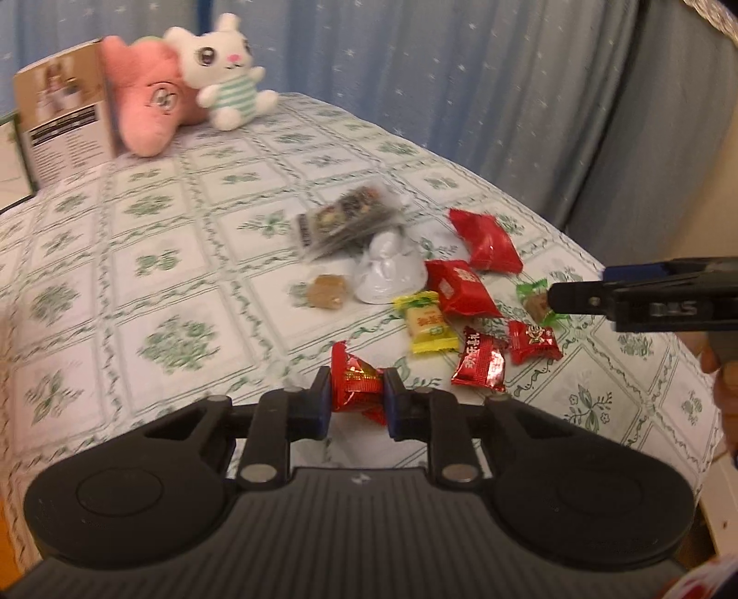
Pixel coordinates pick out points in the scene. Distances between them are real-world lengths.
Q: I want to know how far the point at (242, 330) is from the point at (207, 425). Reply in plain English.
A: They're about 5.3 in apart.
Q: Need the camera-distance difference: the point at (118, 94) minus the point at (199, 482). Reply in plain English.
A: 11.2 in, approximately.
Q: Looking at this photo, would you say the point at (207, 425) is nearer to the camera than the point at (410, 323)? True or false?
A: true
Q: please estimate depth for the point at (261, 134)
Reply in plain English.
A: It's roughly 16.9 in from the lens.
Q: depth from camera for the point at (563, 140)
Reply in plain English.
A: Estimated at 35.3 in.
Q: What is the depth value of the point at (242, 330)? Reply in plain English.
A: Maybe 8.0 in.
Q: Straight-line distance, the point at (199, 482) to the point at (563, 140)? Reply in plain English.
A: The distance is about 47.5 in.
